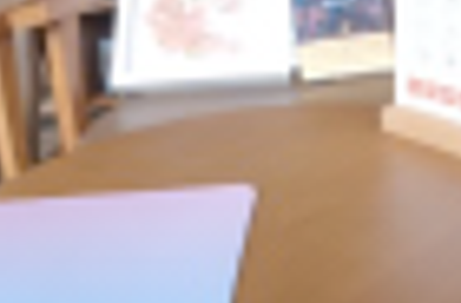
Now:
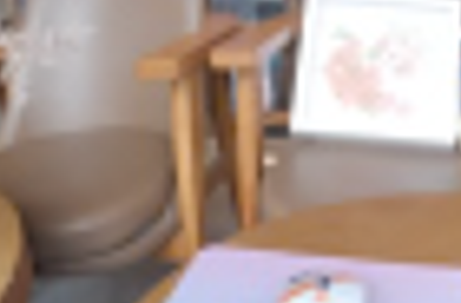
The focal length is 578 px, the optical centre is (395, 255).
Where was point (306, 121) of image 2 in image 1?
[129, 76]
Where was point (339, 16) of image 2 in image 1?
out of view
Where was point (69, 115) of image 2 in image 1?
out of view
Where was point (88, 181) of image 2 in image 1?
out of view
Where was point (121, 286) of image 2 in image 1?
out of view
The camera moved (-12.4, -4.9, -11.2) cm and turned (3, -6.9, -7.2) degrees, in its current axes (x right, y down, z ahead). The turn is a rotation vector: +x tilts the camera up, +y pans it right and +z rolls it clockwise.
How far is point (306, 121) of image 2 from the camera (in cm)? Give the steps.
Match in image 1: (129, 76)
Lens distortion: too large to triangulate
Estimated depth: about 96.8 cm
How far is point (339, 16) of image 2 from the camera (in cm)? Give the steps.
Match in image 1: out of view, so can't triangulate
Estimated depth: about 97.9 cm
